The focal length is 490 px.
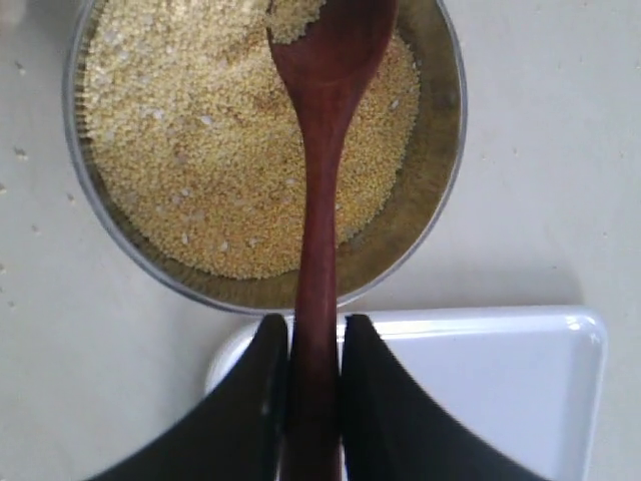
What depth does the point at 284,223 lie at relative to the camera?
19.5cm

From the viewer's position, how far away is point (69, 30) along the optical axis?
18.8cm

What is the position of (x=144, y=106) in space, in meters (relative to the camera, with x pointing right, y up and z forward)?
(-0.055, 0.036, 0.157)

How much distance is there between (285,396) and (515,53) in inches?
9.83

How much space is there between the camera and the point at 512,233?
29.3cm

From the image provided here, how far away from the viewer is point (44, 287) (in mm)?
196

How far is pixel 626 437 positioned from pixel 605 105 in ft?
0.78

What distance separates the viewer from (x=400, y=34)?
194 mm

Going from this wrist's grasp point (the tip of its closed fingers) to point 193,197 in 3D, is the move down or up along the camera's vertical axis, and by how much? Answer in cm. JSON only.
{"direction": "up", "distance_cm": 4.0}

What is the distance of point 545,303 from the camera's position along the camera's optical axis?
0.31m

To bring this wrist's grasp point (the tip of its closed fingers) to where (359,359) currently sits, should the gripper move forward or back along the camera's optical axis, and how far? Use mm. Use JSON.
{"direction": "back", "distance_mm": 26}

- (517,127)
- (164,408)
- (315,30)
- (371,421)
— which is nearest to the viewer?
(371,421)

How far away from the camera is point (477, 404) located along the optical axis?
296 millimetres

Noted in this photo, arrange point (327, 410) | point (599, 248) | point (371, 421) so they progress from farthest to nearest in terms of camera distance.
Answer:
point (599, 248), point (327, 410), point (371, 421)

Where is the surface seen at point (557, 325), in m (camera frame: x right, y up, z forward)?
(0.150, -0.066, 0.314)

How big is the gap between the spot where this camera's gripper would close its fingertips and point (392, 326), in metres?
0.15

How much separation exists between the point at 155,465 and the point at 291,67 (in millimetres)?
108

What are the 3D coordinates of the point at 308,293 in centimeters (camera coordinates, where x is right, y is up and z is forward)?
(-0.2, -1.6, 10.7)

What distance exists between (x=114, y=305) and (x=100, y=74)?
10.0 cm

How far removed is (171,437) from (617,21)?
0.35 metres

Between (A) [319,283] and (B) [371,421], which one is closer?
(B) [371,421]

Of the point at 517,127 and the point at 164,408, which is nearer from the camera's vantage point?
the point at 164,408

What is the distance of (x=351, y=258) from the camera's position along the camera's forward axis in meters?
0.20

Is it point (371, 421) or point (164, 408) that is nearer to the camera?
point (371, 421)

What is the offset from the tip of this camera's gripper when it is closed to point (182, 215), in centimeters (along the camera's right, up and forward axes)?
(-4.6, 3.3, 5.0)

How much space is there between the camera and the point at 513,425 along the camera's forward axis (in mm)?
310

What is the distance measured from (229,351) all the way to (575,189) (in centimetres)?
23.1
